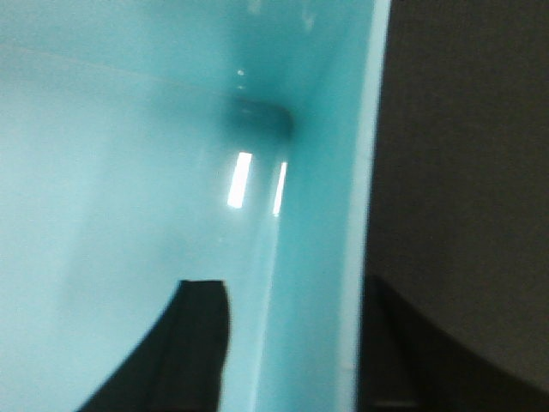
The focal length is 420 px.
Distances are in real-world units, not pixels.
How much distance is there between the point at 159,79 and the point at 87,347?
4.95 inches

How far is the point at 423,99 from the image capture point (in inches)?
8.28

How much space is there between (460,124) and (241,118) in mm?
107

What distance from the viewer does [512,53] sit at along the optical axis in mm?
212

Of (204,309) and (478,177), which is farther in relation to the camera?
(478,177)

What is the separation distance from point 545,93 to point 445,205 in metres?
0.075

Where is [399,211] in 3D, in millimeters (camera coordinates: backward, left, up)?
(-206, -61, -9)

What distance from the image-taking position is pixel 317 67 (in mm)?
172

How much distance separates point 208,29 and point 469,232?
151 millimetres

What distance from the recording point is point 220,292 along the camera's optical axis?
9.8cm

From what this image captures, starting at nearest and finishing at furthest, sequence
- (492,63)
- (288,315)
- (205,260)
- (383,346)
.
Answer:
1. (383,346)
2. (288,315)
3. (205,260)
4. (492,63)

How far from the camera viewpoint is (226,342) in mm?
90

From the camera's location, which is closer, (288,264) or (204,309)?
(204,309)

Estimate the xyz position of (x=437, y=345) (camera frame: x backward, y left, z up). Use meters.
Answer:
(-0.077, -0.030, -0.028)

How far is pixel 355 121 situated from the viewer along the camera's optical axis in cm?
12.3

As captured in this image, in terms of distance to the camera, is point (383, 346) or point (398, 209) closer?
point (383, 346)

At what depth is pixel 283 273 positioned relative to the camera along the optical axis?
0.608 ft

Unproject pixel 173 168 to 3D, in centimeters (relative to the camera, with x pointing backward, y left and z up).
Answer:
(-19.5, 4.6, 1.1)

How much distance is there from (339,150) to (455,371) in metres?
0.080

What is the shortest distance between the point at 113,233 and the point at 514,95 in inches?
7.89

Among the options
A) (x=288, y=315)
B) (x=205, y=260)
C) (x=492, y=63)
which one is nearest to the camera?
(x=288, y=315)

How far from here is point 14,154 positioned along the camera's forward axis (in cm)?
19.0

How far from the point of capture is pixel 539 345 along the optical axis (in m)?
0.199
